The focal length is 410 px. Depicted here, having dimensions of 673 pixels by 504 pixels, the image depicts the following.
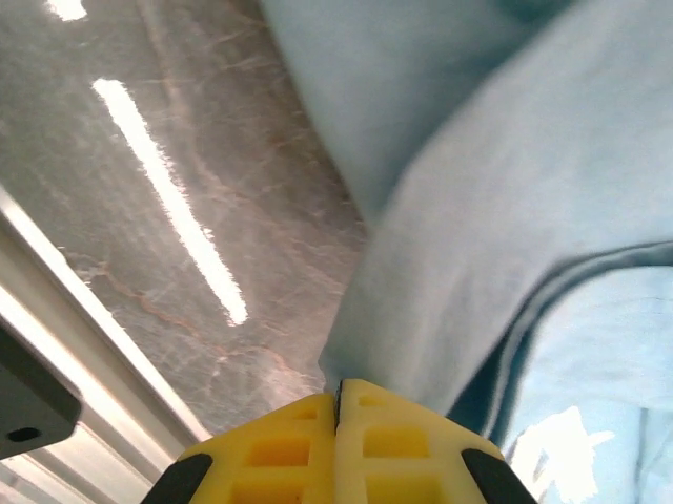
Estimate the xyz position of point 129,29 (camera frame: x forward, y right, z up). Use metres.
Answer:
(0.090, -0.044, 0.049)

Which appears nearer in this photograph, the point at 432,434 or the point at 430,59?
the point at 432,434

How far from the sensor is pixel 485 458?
62mm

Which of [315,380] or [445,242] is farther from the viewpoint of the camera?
[315,380]

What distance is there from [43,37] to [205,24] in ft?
0.113

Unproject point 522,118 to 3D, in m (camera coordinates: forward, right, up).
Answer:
(0.106, 0.049, 0.035)

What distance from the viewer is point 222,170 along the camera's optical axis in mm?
111

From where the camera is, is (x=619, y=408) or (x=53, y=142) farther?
(x=619, y=408)

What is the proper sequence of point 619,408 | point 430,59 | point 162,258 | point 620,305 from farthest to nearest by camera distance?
1. point 619,408
2. point 620,305
3. point 162,258
4. point 430,59

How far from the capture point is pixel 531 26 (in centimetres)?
9.7

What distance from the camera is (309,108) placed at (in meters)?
0.104

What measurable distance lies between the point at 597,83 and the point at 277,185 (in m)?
0.087

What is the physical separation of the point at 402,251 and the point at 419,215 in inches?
0.43

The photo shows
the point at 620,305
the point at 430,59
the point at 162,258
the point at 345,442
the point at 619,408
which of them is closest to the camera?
the point at 345,442

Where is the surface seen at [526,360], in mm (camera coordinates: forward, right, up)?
(157, 75, -41)

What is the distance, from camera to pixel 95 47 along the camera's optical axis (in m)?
0.091

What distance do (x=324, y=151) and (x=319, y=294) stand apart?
0.163 feet

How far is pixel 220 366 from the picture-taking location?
15.2cm

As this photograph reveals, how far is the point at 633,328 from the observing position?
0.160m

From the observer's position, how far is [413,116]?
0.354ft

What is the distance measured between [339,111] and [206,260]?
0.195 ft

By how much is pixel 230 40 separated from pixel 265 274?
67 millimetres

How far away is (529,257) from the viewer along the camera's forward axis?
0.128 meters
